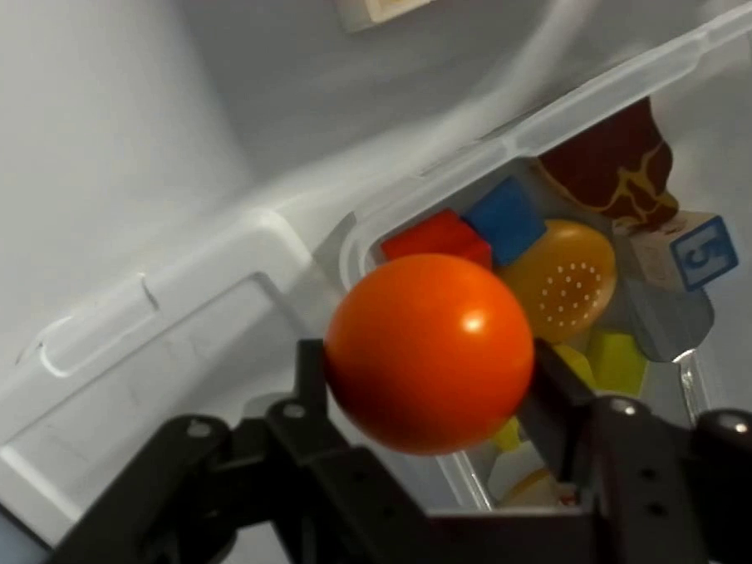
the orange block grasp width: 5cm
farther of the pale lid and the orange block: the pale lid
